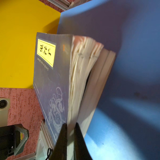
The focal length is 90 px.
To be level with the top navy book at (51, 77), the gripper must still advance 2 inches.
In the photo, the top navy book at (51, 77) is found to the left of the gripper.
